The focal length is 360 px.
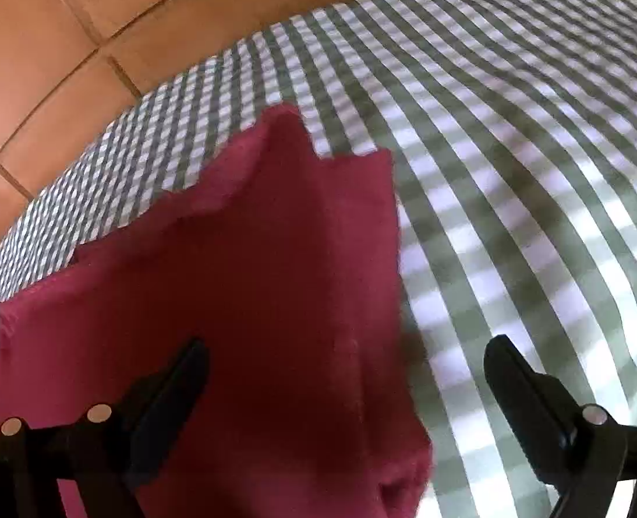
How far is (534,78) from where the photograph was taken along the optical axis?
0.214m

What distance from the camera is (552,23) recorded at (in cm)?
25.0

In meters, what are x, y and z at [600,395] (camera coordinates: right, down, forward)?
(0.111, 0.057, 0.103)

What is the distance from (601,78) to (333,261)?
10.22 inches

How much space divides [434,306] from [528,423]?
0.273 feet

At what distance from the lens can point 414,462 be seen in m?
0.118

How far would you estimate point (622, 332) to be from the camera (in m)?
0.111

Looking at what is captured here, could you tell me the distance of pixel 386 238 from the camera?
0.576 ft

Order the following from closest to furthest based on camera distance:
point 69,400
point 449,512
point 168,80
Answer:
point 449,512
point 69,400
point 168,80

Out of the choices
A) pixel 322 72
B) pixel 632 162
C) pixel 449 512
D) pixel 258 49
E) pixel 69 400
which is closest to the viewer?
pixel 449 512

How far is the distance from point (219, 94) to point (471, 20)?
301 mm

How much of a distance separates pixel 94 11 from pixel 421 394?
630 millimetres

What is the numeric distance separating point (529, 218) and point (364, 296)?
0.091 metres

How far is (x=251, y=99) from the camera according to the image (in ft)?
1.144

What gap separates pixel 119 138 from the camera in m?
0.462

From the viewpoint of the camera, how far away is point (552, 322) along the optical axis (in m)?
0.126

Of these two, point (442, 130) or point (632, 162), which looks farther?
point (442, 130)

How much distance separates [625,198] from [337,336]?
6.58 inches

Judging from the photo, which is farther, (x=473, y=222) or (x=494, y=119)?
(x=494, y=119)

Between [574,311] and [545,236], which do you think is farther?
[545,236]

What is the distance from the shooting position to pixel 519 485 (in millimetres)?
104

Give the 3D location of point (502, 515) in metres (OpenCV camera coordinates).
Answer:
(0.070, 0.103, 0.101)

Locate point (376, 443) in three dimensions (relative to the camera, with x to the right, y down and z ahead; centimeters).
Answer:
(2.1, 7.1, 12.4)
